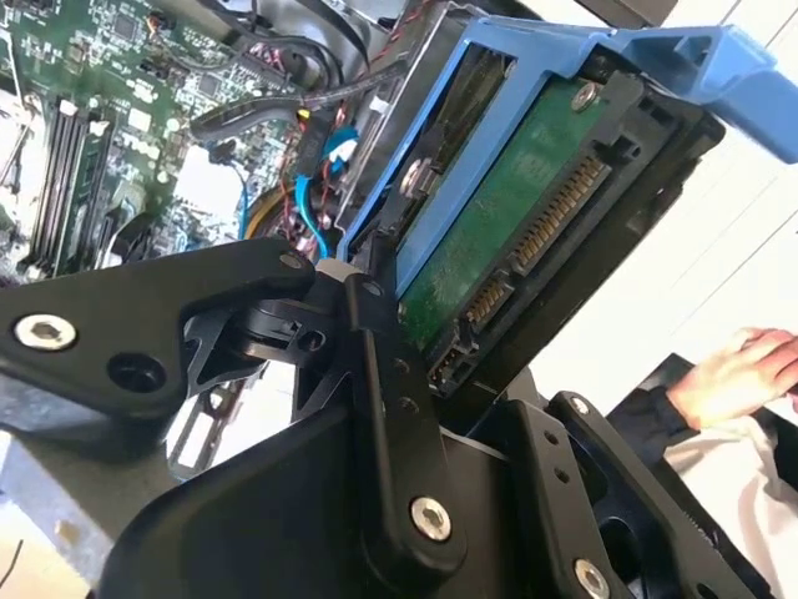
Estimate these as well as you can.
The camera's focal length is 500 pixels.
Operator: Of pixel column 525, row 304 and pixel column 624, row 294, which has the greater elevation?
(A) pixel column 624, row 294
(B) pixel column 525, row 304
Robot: B
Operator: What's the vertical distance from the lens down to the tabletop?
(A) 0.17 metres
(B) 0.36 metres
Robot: B
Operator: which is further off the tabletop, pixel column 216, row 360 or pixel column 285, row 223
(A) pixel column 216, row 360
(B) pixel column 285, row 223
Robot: A
